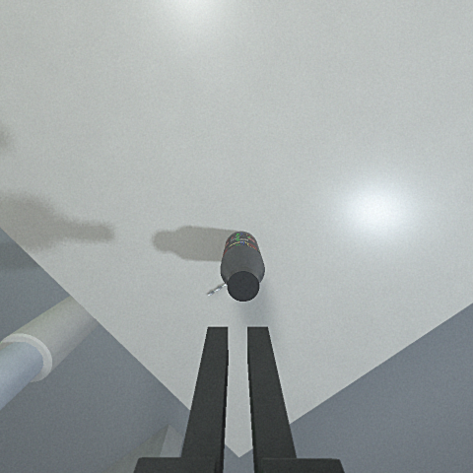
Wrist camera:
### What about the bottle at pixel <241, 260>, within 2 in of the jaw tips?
No.

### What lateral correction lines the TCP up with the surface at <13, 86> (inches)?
12.0 in to the left.

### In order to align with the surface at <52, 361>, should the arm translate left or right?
Left, no doubt.

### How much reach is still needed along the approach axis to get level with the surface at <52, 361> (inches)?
Close to 8.9 in.

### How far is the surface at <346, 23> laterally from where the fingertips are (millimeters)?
137 mm to the right, roughly.

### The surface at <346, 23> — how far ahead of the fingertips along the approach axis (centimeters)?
23.9 cm ahead.

